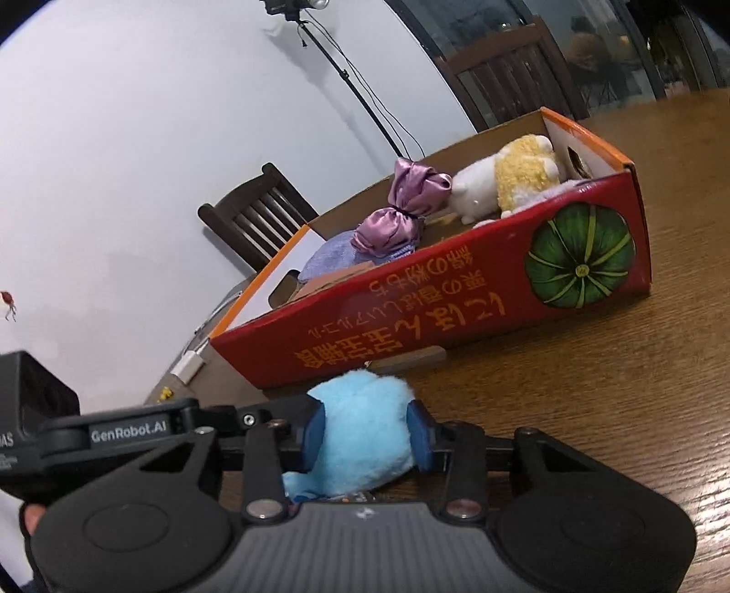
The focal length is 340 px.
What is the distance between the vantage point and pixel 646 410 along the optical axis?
9.9 centimetres

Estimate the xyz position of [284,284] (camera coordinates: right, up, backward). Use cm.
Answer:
(-9.0, 5.0, -36.7)

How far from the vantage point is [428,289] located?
17.0 centimetres

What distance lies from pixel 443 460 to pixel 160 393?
644mm

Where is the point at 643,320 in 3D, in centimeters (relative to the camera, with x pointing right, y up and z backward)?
(13.6, 0.5, -12.6)

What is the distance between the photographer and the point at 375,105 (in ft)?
4.861

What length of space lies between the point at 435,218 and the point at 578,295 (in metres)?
0.243

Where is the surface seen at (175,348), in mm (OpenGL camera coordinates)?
(-454, -44, -720)

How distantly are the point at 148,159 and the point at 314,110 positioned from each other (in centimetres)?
102.1

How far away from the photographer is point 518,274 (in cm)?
14.8

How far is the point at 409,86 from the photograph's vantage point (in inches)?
55.40

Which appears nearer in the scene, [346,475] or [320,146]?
[346,475]

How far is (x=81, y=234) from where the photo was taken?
0.550 meters

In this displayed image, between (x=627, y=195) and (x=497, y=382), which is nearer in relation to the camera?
(x=627, y=195)

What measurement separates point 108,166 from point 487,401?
97.2 centimetres

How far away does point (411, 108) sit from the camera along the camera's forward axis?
4.875ft

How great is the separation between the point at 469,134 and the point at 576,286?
1.760 meters

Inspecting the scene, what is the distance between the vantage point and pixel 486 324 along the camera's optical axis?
0.178 meters

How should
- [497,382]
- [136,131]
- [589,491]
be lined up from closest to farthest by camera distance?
[589,491] < [497,382] < [136,131]

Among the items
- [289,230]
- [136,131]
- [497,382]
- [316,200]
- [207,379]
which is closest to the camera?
[497,382]

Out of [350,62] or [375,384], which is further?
[350,62]

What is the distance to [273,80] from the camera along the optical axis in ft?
4.044

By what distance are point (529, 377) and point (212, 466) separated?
14.2cm
